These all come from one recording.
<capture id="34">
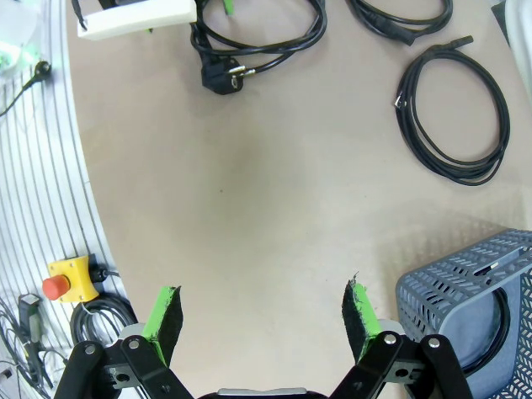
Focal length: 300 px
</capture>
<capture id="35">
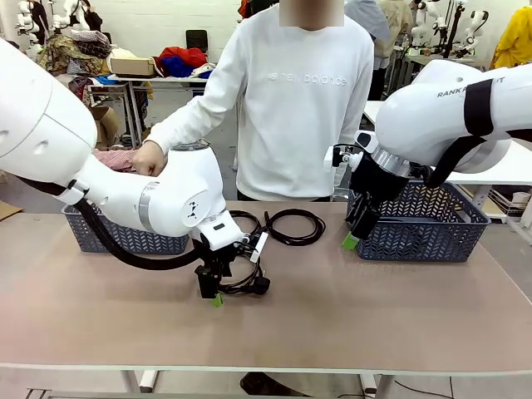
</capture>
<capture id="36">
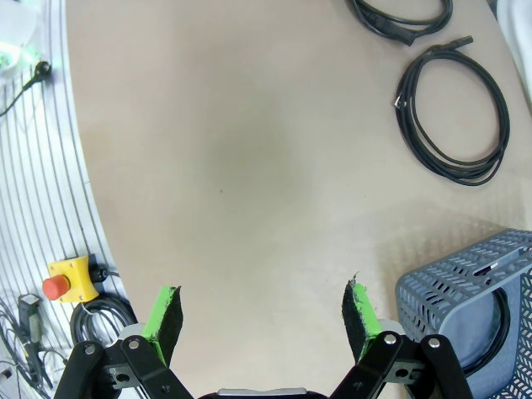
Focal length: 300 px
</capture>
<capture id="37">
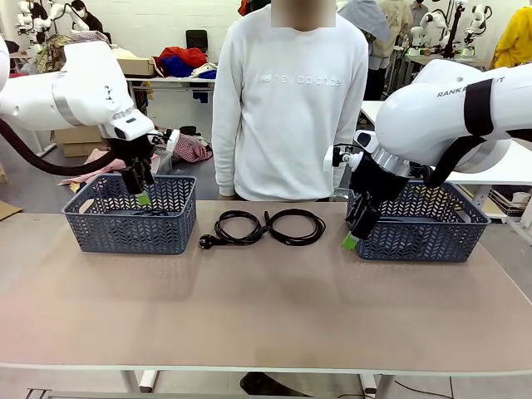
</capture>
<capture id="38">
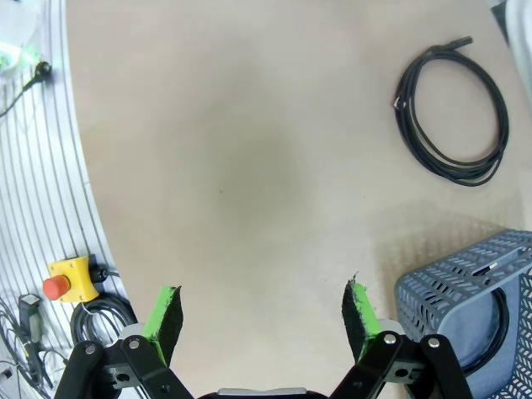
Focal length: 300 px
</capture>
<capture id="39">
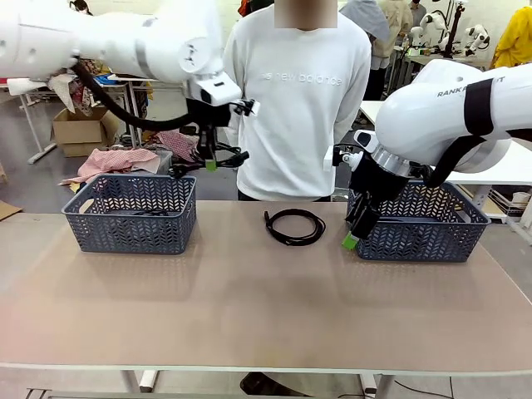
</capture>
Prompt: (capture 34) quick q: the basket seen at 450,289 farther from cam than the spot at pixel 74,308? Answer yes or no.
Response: No

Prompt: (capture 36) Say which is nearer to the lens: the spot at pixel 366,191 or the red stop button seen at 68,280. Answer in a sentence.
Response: Of the two, the spot at pixel 366,191 and the red stop button seen at 68,280, the one nearest the camera is the spot at pixel 366,191.

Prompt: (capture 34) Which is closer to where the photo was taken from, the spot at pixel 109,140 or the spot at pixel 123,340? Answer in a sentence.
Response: Of the two, the spot at pixel 109,140 and the spot at pixel 123,340, the one nearest the camera is the spot at pixel 123,340.

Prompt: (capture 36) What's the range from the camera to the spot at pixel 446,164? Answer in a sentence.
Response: From where the picture was taken, the spot at pixel 446,164 is about 30.1 centimeters away.

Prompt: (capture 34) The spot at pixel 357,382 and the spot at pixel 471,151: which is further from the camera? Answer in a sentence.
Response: Between the spot at pixel 471,151 and the spot at pixel 357,382, the one that lies farther from the camera is the spot at pixel 471,151.

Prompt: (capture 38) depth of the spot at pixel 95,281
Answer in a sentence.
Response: The depth at the spot at pixel 95,281 is 45.2 centimeters.

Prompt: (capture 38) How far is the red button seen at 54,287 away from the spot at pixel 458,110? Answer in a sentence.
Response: Between the red button seen at 54,287 and the spot at pixel 458,110, the distance is 62.5 centimeters.

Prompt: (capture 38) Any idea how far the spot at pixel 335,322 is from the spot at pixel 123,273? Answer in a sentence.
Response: The spot at pixel 335,322 and the spot at pixel 123,273 sit about 25.6 centimeters from each other.

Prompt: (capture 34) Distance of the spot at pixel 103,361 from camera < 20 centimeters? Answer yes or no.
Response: Yes

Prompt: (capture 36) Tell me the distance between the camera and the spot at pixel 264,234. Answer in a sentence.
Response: The camera is separated from the spot at pixel 264,234 by 32.0 centimeters.

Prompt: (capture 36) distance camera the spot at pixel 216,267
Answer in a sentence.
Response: The camera is separated from the spot at pixel 216,267 by 32.3 centimeters.

